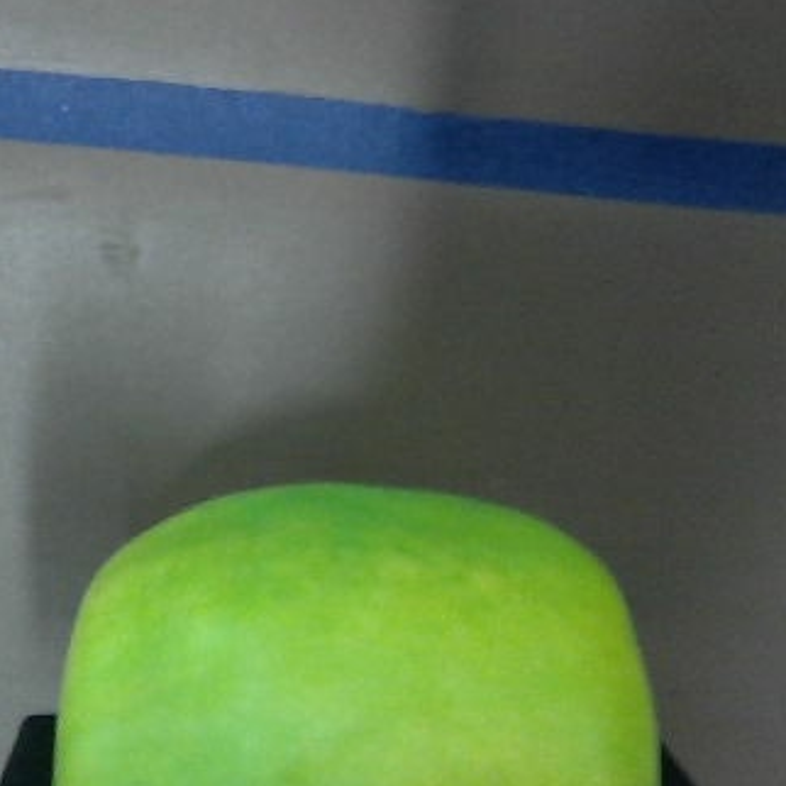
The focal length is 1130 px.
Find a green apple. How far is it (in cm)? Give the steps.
Position in the image: (357, 706)
Opposite edges: (62, 705), (650, 705)
Span in pixels = 650 − 62 = 588 px
True span ≈ 6.9 cm
Distance = focal length × true span ÷ span in pixels = 1130 × 6.9 ÷ 588 = 13.3 cm
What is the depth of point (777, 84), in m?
0.161
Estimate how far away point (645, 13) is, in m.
0.159
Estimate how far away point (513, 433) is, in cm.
17.3
